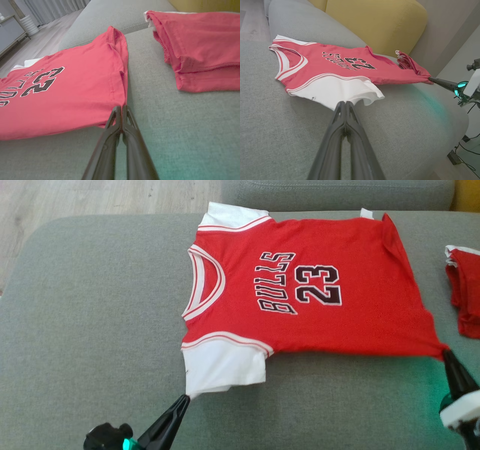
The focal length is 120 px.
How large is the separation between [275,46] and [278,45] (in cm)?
1.3

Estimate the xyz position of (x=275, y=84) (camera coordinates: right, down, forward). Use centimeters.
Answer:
(-15.5, -1.1, 20.7)

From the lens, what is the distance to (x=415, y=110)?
34.6cm

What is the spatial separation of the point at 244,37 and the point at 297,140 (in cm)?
136.4

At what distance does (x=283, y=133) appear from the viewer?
0.154 metres

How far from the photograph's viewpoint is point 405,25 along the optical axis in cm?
77.6

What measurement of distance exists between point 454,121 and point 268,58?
562 mm

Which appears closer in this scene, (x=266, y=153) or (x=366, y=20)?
(x=266, y=153)

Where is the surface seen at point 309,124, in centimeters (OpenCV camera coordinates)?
(-7.9, 5.3, 18.0)

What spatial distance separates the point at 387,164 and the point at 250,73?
29.2 cm

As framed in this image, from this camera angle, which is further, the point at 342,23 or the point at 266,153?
the point at 342,23

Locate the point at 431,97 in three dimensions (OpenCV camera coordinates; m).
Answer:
(0.247, 0.027, 0.455)

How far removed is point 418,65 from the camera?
1.778ft

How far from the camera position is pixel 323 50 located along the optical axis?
39.6 centimetres

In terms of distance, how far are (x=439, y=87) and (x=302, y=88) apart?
1.964 ft

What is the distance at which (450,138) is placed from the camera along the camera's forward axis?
1.134 ft

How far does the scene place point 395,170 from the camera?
0.666 ft

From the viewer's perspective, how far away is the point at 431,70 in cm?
97.3

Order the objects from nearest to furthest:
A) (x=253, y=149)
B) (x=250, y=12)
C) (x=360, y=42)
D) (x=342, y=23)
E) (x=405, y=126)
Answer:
(x=253, y=149) < (x=405, y=126) < (x=360, y=42) < (x=342, y=23) < (x=250, y=12)

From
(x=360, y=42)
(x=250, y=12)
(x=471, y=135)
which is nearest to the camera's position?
(x=360, y=42)

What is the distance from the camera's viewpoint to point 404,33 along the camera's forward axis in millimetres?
816

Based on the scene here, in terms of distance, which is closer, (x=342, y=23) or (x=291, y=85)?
(x=291, y=85)

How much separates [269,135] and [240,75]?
0.449ft
